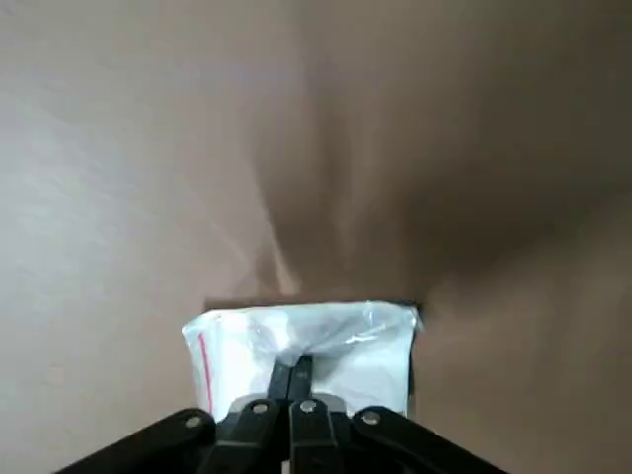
Query: Compare the depth of the spot at pixel (198, 346) and the spot at pixel (571, 63). Which is farther?
Result: The spot at pixel (198, 346) is the more distant one.
Query: The spot at pixel (402, 105) — depth?
Result: Looks like 113 mm.
Query: Tell me the distance from the viewpoint to the spot at pixel (186, 201).
Result: 127 mm, roughly.
Query: Camera distance of the spot at pixel (420, 336)?
Result: Approximately 162 mm.
Query: What is the distance between the camera and the spot at pixel (577, 409)?
Result: The depth is 194 mm.
